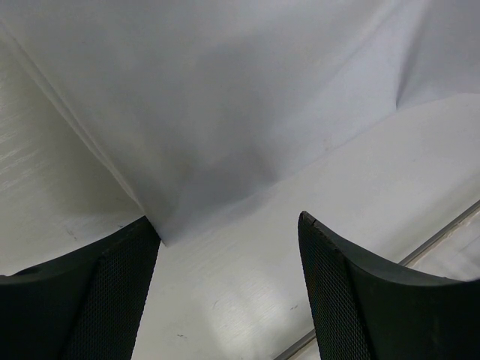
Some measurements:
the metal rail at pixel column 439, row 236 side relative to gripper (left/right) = Right
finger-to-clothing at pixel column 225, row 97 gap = 58 mm
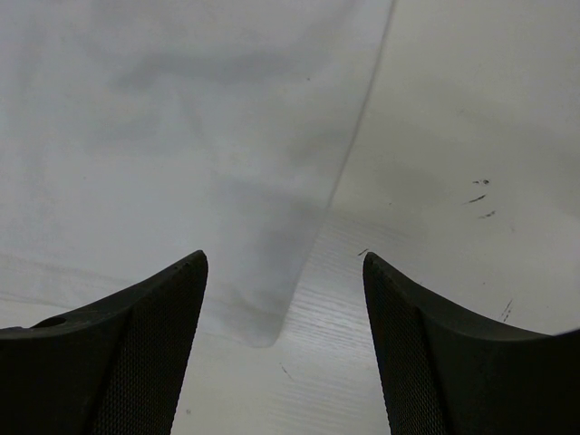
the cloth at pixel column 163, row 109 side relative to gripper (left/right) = Left
